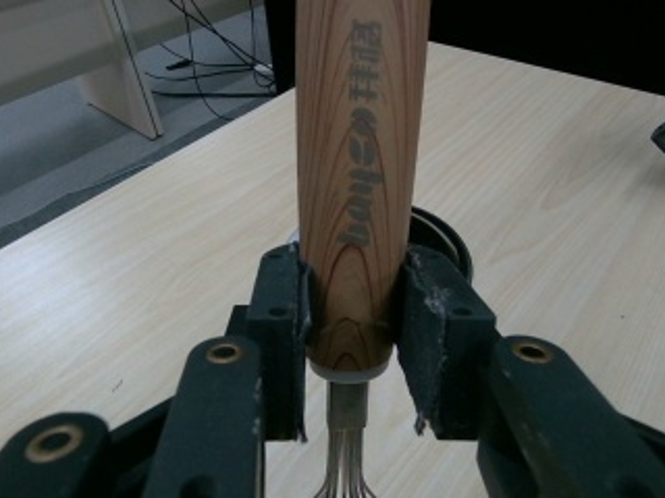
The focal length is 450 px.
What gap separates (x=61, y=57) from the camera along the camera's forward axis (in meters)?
1.165

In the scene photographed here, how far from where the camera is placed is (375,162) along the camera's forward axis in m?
0.086

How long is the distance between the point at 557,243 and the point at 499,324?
10.7cm

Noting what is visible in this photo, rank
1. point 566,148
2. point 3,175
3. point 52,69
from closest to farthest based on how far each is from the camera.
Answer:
1. point 566,148
2. point 52,69
3. point 3,175

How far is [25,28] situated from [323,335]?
1.362 metres

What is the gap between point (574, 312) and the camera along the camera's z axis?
32.5cm

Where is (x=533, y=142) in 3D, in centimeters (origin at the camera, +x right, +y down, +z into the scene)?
(20.9, -11.2, 47.9)

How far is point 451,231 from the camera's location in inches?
14.66

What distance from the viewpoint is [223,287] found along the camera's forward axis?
34.4 centimetres

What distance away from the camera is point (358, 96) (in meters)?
0.083

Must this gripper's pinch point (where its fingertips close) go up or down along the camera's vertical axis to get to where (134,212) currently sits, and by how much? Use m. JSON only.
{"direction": "up", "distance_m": 0.040}

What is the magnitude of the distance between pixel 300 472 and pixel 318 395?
4.7cm

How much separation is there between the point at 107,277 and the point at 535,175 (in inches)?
15.68

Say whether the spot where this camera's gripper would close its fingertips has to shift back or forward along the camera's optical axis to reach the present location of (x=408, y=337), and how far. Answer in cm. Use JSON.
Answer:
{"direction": "back", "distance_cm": 1.9}

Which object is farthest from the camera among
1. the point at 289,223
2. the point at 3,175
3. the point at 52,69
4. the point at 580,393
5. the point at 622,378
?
the point at 3,175

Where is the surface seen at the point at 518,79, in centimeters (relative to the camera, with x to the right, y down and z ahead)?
(23.2, -21.2, 57.1)

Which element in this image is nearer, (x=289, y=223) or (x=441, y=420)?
(x=441, y=420)

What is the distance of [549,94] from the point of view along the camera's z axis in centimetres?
54.3

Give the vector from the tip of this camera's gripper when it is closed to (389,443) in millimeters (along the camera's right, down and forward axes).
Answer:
(27, 105, 146)

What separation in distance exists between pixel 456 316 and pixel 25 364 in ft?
1.067

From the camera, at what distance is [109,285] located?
0.345m

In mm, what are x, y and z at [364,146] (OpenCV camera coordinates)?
(6, -19, 85)

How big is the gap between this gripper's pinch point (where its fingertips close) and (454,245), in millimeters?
268

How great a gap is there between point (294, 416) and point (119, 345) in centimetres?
27.2

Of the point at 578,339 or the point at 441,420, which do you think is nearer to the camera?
the point at 441,420

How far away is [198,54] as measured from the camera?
1888mm

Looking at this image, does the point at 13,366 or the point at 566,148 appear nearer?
the point at 13,366
